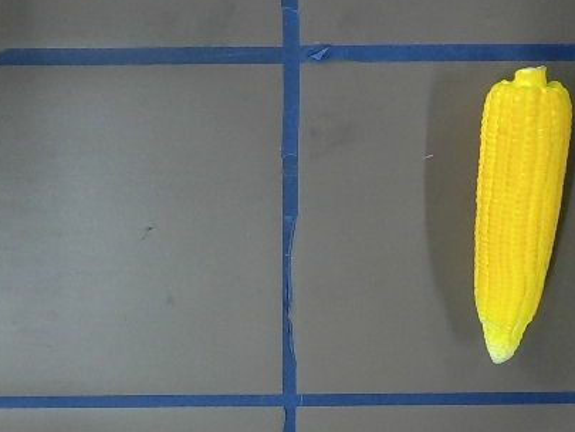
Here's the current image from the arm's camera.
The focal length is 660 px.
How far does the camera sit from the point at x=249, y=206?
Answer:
42.9 cm.
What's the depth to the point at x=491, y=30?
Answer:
40.2 cm.
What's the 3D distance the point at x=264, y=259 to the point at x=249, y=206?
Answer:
3.7 cm.
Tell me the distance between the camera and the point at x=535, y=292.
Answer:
40.4 cm.
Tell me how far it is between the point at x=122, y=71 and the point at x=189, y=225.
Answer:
10.4 cm.
